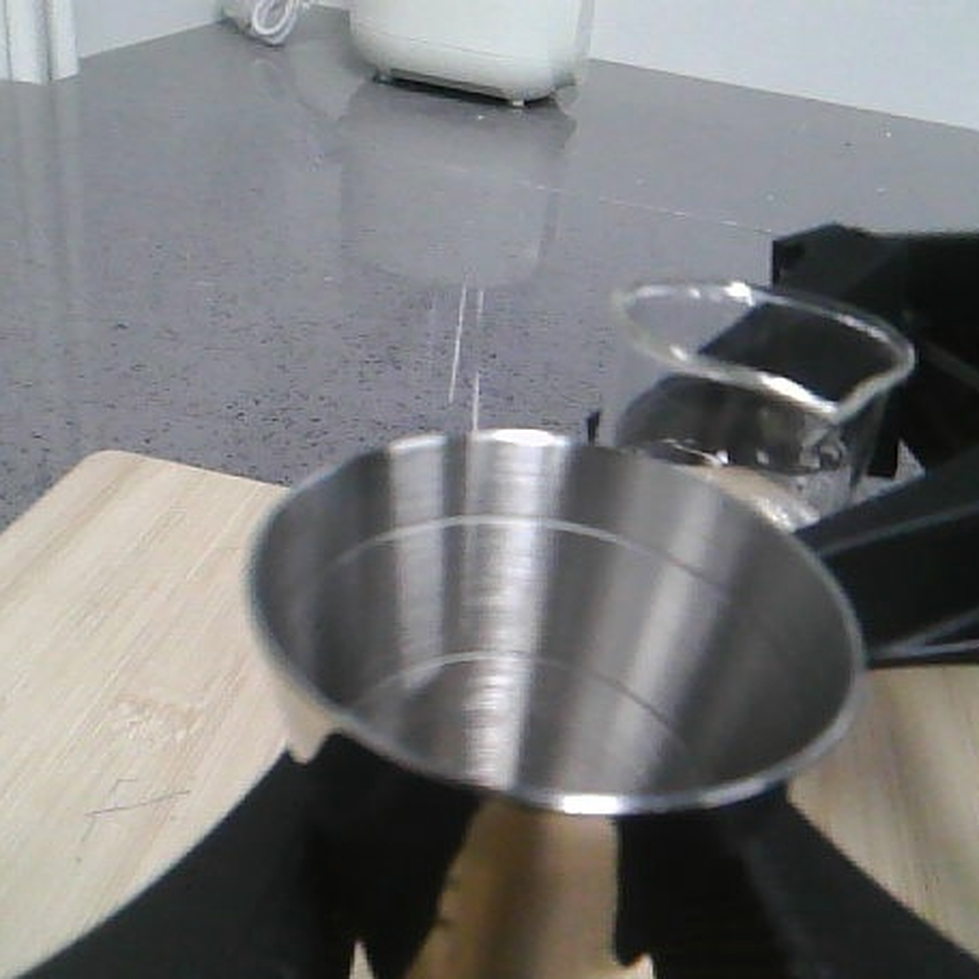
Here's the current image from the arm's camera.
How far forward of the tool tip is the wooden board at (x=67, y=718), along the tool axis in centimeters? approximately 10.5 centimeters
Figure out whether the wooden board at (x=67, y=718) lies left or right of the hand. left
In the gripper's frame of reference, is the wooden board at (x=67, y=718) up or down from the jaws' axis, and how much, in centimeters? down by 6.1 centimeters
